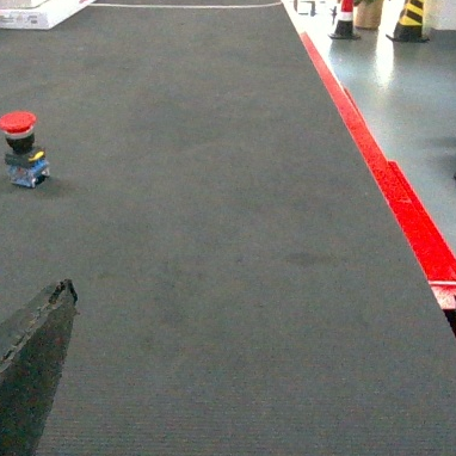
Only counting the approach direction, the red strip located at (447,277) is forward of the fingertip plane by 10.0 in.
With respect to the gripper tips, the lateral displacement of the red strip located at (447,277) is 7.4 in to the right.
